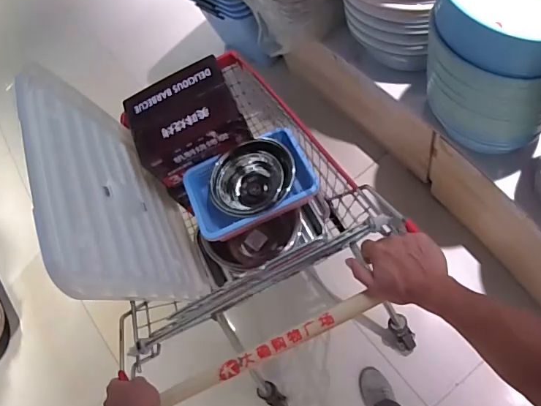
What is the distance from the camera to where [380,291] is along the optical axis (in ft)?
1.83

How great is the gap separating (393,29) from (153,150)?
2.513ft

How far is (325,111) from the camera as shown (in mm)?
1812

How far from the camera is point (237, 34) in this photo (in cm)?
183.3

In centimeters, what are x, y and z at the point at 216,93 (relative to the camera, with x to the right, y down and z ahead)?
(-12.2, -25.3, 99.7)

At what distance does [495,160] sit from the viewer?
115.0cm

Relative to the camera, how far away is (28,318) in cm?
182.6

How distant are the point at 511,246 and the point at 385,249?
2.996 feet

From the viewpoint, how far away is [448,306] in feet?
1.56

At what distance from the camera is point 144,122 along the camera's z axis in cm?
99.3

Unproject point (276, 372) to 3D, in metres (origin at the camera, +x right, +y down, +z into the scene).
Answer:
(0.016, 0.576, 1.457)

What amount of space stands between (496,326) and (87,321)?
1739 millimetres

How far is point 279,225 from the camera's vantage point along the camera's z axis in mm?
1127

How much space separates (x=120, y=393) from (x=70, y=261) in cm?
20.6

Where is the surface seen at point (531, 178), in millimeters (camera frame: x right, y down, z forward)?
(715, -99, 1095)

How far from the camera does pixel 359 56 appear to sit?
137.9cm
